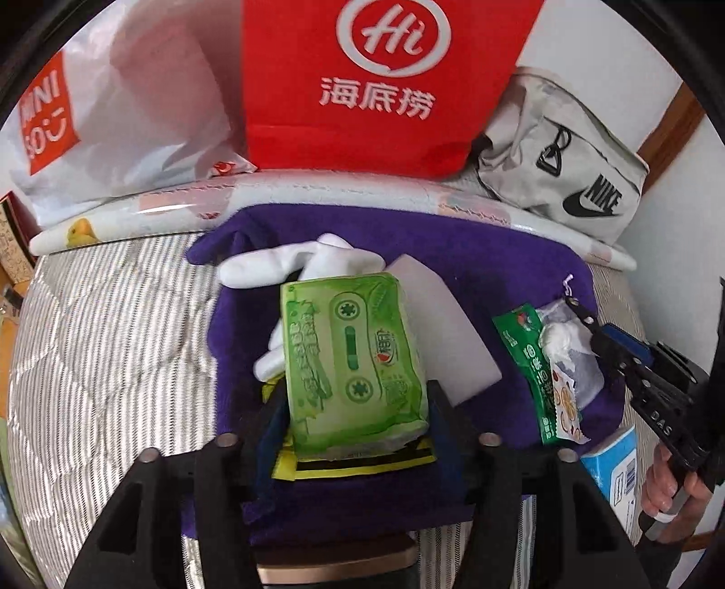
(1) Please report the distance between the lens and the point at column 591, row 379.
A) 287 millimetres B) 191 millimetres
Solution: B
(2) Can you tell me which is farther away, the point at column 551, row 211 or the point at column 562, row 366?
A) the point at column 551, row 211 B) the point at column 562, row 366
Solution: A
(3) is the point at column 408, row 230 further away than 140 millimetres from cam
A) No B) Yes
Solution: B
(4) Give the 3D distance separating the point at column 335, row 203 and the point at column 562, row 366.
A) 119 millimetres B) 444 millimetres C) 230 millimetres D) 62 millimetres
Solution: C
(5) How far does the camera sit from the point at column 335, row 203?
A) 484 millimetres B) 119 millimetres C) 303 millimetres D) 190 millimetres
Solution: D
